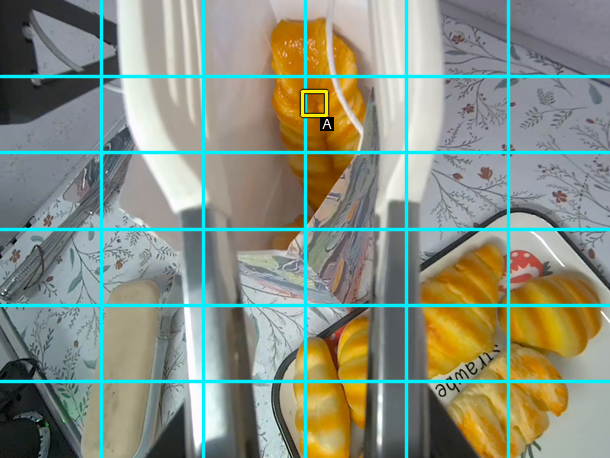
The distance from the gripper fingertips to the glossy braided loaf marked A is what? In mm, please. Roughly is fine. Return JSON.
{"estimate_mm": 289}

